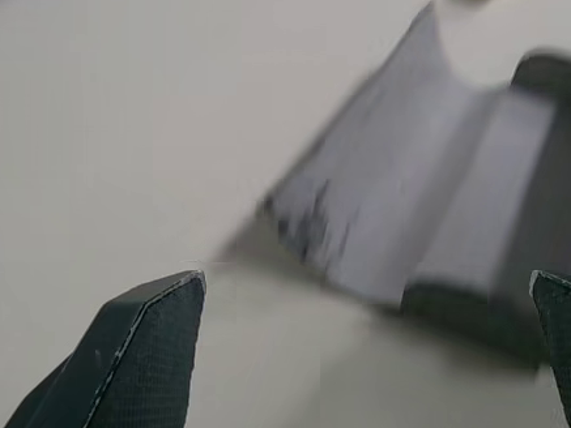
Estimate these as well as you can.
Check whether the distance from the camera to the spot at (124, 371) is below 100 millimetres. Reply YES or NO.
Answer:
YES.
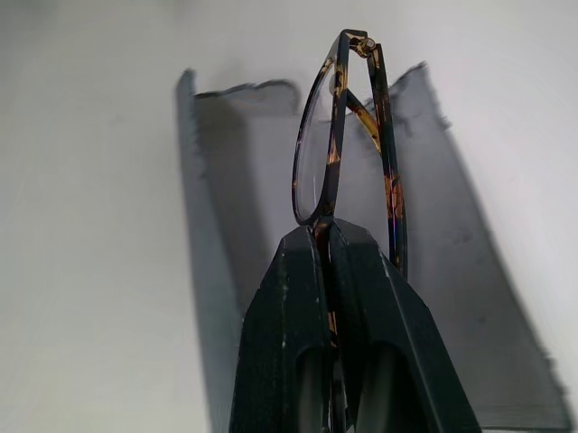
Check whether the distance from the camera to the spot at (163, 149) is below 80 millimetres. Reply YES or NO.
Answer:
NO.
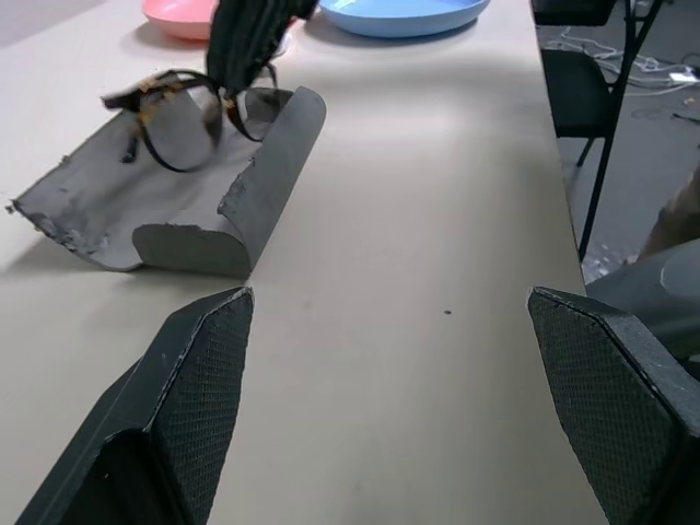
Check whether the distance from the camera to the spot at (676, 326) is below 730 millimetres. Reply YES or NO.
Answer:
YES.
